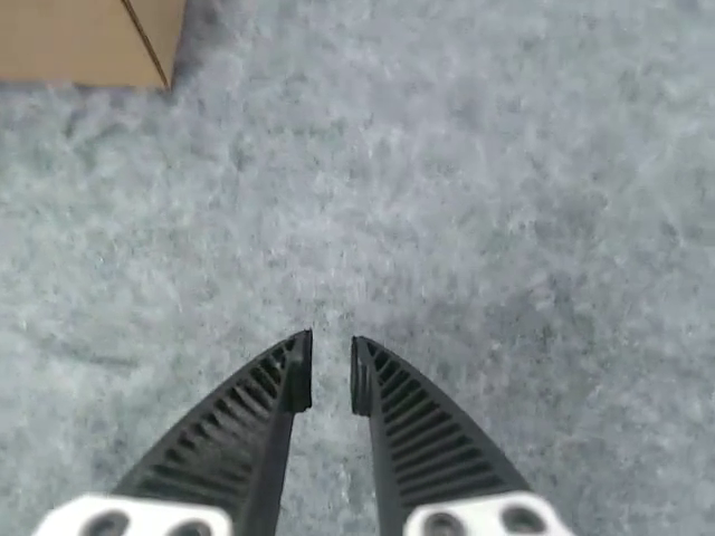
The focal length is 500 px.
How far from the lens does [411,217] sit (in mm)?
197

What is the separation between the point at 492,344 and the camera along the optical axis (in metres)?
0.18

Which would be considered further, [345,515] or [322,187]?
[322,187]

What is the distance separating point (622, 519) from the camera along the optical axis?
6.46 inches

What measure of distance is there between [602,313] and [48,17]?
0.729 ft

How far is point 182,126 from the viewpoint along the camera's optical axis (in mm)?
208

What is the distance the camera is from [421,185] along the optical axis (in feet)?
0.66

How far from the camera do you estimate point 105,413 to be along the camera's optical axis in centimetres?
17.1

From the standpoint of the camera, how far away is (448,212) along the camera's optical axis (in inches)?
7.76

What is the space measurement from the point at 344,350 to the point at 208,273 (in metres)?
0.06

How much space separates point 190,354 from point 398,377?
3.72 inches

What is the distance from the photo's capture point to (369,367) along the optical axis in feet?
0.39

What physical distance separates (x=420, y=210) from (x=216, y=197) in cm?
8.1

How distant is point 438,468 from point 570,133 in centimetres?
16.8

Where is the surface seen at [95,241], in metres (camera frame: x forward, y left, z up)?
(0.191, 0.103, 0.010)

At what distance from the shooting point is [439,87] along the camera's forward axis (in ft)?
0.70

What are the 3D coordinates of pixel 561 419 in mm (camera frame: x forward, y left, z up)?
(174, -66, -52)

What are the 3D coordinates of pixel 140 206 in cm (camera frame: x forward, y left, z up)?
(19.7, 8.9, 2.4)

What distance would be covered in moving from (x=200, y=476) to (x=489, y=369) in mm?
118

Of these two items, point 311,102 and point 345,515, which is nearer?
point 345,515
